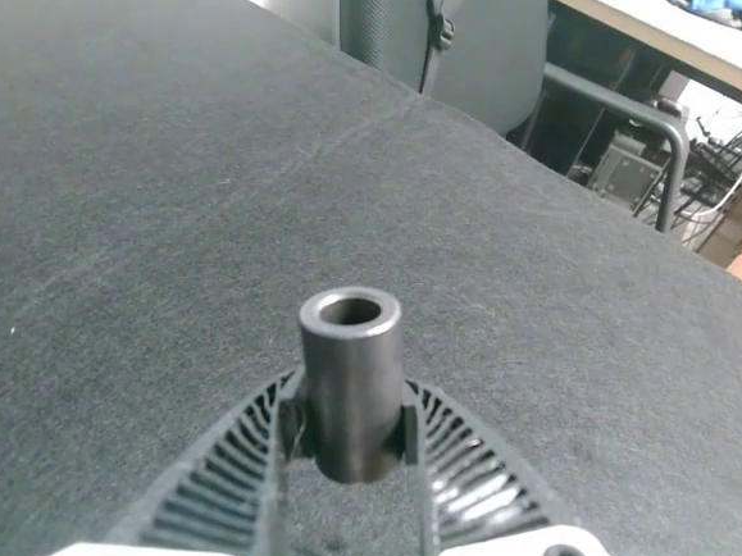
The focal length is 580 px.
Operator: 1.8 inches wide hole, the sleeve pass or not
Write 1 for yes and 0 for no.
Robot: 1
